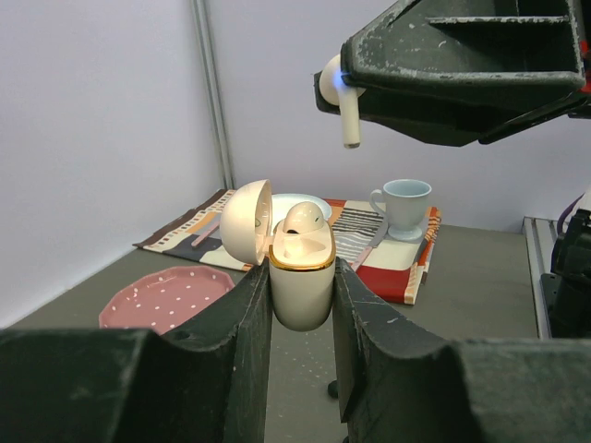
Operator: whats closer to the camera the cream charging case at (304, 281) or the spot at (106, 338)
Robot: The spot at (106, 338) is nearer.
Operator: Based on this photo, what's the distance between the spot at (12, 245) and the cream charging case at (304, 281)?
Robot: 63.3 cm or so.
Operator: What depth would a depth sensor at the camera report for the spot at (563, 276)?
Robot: I'd say 41.2 cm.
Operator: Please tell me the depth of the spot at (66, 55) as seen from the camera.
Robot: That's 58.9 cm.
